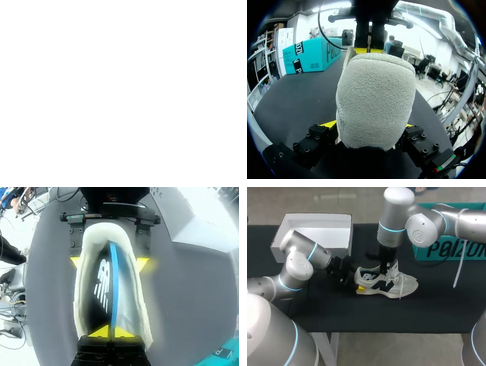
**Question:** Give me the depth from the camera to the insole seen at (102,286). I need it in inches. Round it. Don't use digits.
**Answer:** five inches

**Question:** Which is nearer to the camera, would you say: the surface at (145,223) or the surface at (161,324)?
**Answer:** the surface at (145,223)

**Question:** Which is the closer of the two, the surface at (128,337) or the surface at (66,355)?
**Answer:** the surface at (128,337)

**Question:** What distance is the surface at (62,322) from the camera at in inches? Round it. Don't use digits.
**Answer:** seven inches

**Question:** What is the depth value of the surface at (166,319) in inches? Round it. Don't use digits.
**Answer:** seven inches

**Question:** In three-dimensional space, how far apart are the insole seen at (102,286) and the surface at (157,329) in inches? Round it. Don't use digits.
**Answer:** six inches

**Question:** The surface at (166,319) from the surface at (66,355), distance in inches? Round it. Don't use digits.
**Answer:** nine inches

